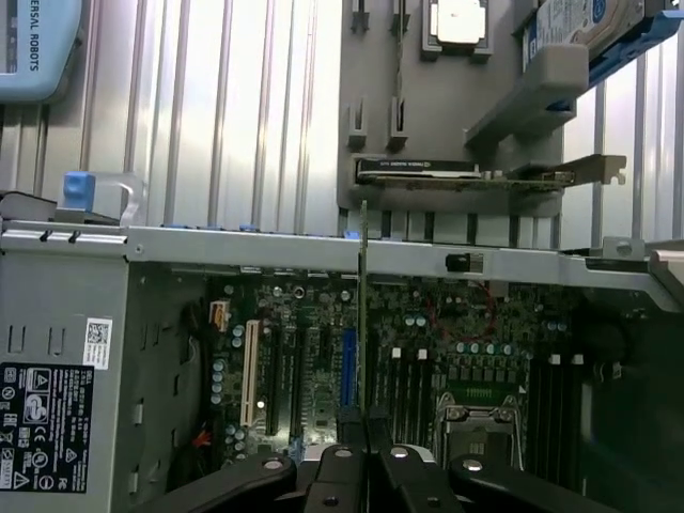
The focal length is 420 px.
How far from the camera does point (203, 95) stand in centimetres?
38.5

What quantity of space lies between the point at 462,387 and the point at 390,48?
31.2cm

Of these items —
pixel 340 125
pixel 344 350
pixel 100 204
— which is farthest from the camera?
pixel 340 125

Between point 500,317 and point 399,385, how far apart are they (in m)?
0.107

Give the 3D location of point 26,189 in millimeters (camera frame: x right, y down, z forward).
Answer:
(-282, -64, 372)

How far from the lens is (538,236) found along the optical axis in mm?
394

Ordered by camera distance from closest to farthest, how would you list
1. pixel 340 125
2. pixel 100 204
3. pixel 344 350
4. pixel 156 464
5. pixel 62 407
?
pixel 62 407 → pixel 100 204 → pixel 156 464 → pixel 344 350 → pixel 340 125

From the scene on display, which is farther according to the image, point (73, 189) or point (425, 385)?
point (425, 385)

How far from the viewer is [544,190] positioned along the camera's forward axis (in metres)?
0.349

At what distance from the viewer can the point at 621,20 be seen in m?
0.258

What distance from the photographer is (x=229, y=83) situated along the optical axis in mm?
387

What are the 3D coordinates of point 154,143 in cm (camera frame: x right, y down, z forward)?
(-17.0, -10.8, 38.2)

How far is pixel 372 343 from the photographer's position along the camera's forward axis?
0.362 metres

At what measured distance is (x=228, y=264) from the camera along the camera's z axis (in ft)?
0.703

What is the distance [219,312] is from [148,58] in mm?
247

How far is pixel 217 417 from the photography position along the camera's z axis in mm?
346

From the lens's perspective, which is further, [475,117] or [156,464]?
[475,117]

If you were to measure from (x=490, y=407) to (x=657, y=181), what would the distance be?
0.894ft

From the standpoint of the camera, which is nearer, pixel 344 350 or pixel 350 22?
pixel 344 350

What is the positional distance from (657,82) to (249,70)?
393mm

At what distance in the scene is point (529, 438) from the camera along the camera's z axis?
0.364 metres

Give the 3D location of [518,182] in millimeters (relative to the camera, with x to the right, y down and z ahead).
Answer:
(130, -58, 307)

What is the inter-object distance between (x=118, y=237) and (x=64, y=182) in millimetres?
44
